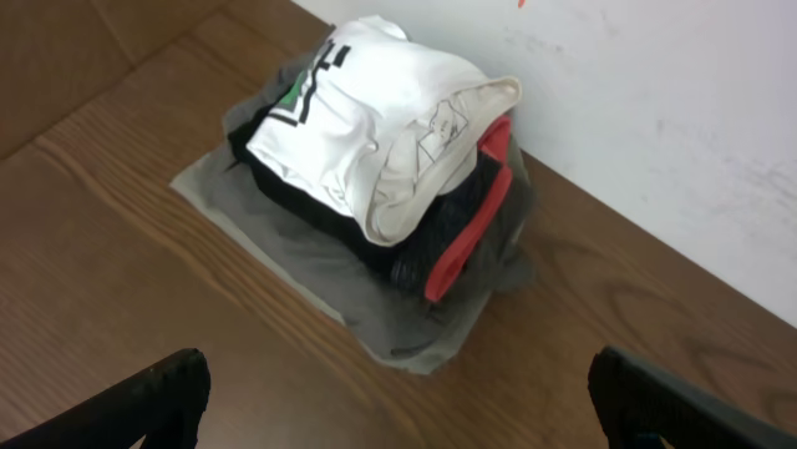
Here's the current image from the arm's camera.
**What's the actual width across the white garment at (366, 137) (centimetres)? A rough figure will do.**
18 centimetres.

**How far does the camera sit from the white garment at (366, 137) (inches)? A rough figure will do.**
14 inches.

